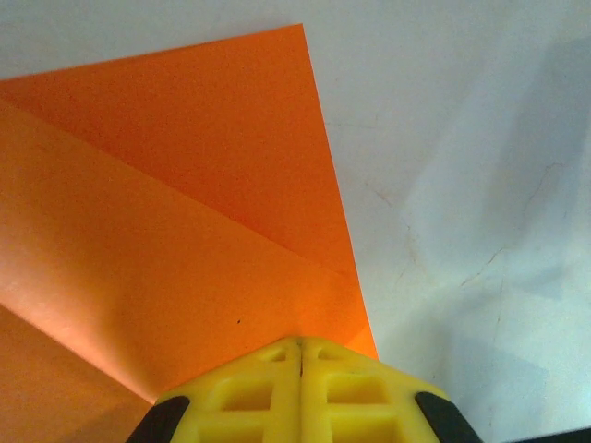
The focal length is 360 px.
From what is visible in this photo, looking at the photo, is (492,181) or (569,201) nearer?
(492,181)

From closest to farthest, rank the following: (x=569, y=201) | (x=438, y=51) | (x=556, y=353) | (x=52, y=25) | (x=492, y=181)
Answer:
1. (x=52, y=25)
2. (x=438, y=51)
3. (x=492, y=181)
4. (x=569, y=201)
5. (x=556, y=353)

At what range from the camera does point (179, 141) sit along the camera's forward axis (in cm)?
6.6

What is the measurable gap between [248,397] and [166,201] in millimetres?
42

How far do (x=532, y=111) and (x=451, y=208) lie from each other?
0.225 feet

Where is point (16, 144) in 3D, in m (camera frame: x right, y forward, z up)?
(-0.040, 0.052, 0.011)

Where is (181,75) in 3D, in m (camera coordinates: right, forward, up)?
(-0.021, 0.065, 0.026)

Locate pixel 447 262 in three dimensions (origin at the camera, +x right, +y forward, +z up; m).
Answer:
(0.055, 0.132, -0.015)

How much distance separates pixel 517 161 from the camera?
0.15 meters

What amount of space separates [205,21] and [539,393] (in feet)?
0.87

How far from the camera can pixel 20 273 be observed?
2.15 inches

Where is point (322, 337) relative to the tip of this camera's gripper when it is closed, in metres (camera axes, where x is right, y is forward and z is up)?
(0.006, 0.004, 0.004)

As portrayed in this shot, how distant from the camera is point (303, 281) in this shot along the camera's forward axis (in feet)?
0.29

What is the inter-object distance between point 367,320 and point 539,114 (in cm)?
12.5

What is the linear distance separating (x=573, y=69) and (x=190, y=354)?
0.21 metres

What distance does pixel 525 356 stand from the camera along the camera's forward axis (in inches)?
7.69

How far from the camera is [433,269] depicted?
12.7 cm

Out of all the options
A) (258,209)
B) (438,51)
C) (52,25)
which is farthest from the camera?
(438,51)

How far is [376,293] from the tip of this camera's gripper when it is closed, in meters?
0.03

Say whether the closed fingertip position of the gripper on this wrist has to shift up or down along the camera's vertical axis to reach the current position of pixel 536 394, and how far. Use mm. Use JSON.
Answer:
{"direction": "down", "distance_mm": 70}

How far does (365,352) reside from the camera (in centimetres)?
11.1

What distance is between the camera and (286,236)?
0.08 m

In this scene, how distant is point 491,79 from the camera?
13.0 cm

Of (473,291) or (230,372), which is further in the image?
(473,291)

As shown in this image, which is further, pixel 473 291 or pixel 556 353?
pixel 556 353

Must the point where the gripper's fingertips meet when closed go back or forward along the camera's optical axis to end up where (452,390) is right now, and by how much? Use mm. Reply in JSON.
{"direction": "forward", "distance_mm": 57}
